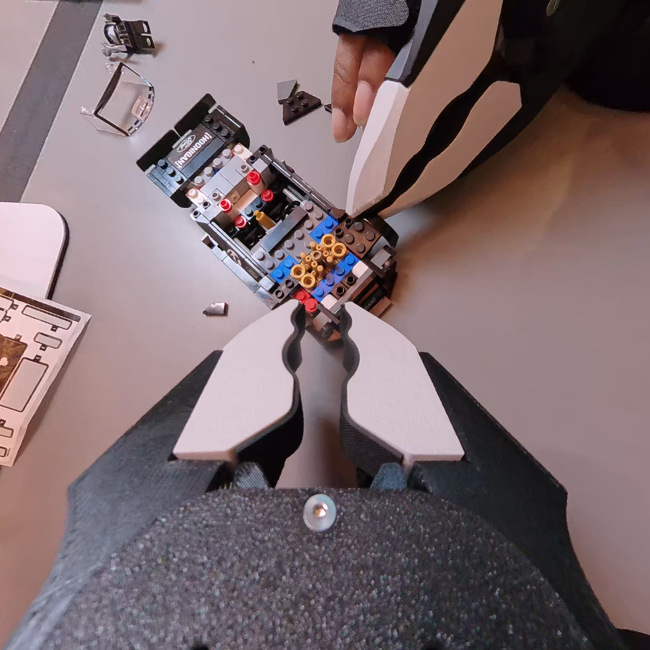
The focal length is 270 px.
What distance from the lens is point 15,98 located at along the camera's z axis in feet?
0.780

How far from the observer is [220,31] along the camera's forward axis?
22.3 cm

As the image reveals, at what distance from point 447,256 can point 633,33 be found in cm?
16.4

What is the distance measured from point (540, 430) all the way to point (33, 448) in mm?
308

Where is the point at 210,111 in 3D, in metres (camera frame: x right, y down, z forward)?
(-0.072, -0.134, 0.172)

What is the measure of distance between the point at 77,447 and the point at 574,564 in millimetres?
241

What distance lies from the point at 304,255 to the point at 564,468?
0.176 m

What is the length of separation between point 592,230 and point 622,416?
0.106 metres

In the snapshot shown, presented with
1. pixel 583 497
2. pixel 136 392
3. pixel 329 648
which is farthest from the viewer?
pixel 136 392

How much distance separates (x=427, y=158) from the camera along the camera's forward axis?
134 millimetres

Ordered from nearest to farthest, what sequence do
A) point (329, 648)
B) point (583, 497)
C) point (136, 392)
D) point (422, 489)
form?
point (329, 648), point (422, 489), point (583, 497), point (136, 392)

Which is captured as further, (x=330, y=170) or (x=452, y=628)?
(x=330, y=170)

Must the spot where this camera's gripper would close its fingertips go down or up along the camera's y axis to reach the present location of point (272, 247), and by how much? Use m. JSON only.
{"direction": "up", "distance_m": 0.035}

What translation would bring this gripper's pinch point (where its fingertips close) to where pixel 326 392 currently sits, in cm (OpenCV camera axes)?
(0.2, 5.0, 2.0)

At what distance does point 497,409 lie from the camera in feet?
0.494

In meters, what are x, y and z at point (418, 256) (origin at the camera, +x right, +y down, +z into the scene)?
(0.059, -0.043, 0.171)

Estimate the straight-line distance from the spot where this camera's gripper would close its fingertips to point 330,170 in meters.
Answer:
0.108

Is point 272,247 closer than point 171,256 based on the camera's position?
Yes

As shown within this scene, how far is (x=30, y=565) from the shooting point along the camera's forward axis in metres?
0.164

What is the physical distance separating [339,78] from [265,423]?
157mm

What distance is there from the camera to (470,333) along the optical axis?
16.0 centimetres

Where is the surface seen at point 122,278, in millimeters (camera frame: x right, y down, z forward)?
(-144, -33, 193)

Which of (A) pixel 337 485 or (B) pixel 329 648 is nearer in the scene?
(B) pixel 329 648

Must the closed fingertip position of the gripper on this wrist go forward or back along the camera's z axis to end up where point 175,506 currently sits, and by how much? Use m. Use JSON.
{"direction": "back", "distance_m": 0.091}

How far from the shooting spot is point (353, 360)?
95 millimetres

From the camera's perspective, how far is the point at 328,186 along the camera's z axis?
18.8cm

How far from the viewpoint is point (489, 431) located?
0.225 ft
